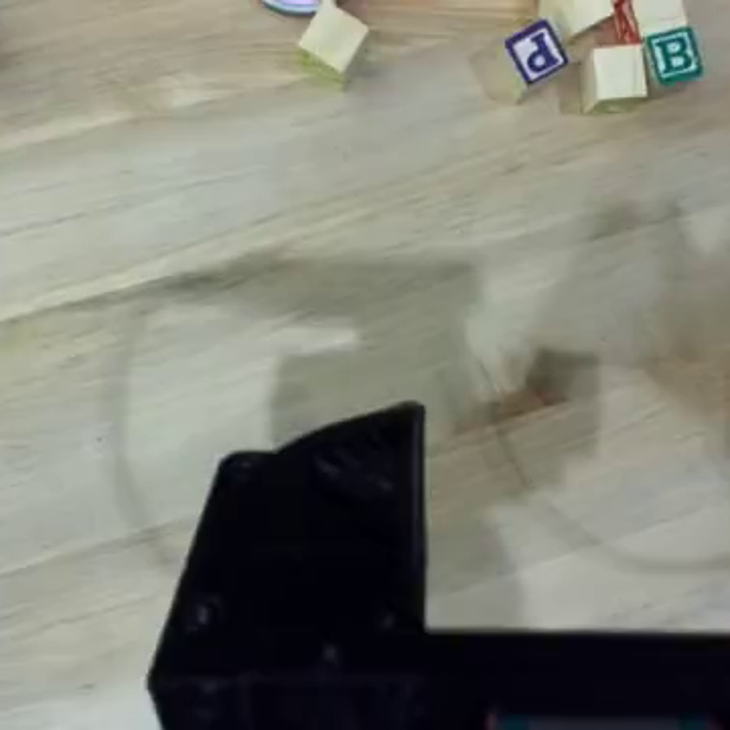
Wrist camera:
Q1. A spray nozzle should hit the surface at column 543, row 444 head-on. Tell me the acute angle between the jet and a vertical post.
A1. 0 deg

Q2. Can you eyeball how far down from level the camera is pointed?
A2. 88 deg

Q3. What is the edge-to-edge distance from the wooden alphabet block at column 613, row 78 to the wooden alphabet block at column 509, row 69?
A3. 13 mm

